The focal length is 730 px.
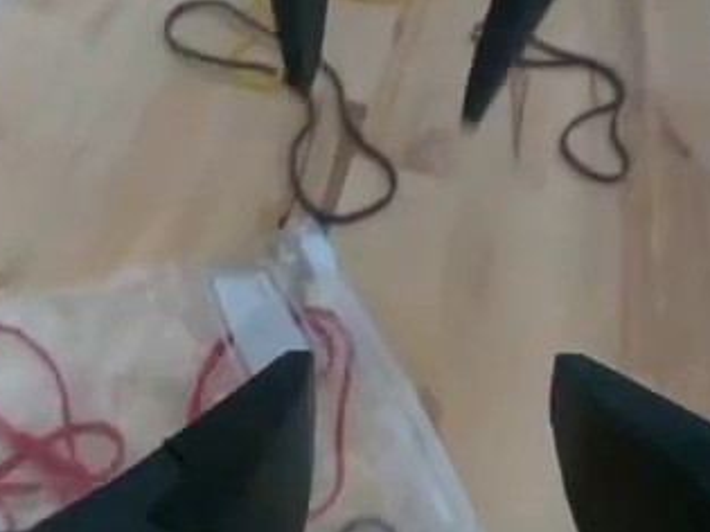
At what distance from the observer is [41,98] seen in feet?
0.976

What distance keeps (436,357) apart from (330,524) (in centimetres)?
7.1

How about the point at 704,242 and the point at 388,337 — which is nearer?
the point at 388,337

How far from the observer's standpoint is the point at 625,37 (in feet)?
1.293

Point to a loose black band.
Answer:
(334,165)

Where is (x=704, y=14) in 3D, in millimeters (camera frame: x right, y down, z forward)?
(205, -147, 421)

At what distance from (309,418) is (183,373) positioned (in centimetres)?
15.3

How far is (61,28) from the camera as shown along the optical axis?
0.322m

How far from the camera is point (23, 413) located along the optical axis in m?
0.226

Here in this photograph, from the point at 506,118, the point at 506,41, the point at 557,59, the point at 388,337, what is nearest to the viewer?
the point at 506,41

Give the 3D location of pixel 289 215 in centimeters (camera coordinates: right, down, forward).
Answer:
(-2.5, -2.0, 28.6)

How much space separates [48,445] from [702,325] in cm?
24.5

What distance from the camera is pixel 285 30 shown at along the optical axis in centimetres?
21.8

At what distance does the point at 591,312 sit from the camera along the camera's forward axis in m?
0.286

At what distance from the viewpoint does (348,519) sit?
0.225m

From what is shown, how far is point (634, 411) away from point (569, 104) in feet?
0.970

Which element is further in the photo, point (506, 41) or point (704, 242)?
point (704, 242)

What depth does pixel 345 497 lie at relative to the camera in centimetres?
22.9
